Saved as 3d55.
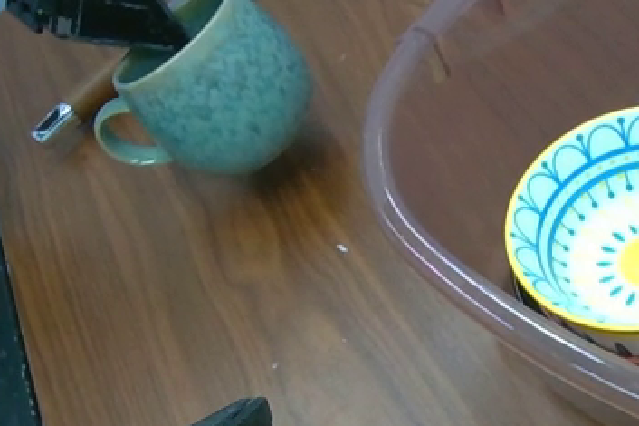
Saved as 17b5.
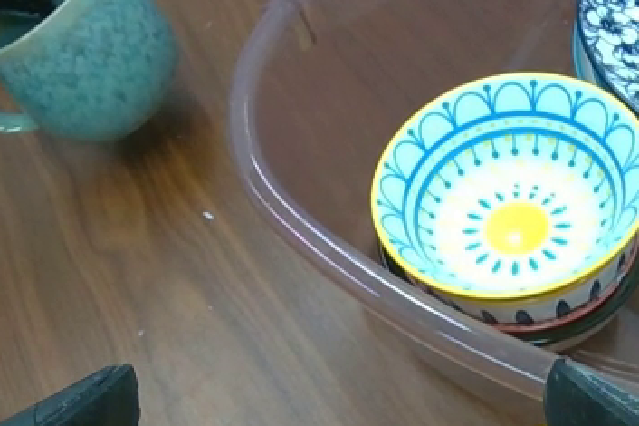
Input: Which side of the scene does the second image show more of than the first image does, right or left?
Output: Right
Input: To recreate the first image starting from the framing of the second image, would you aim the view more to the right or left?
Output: Left
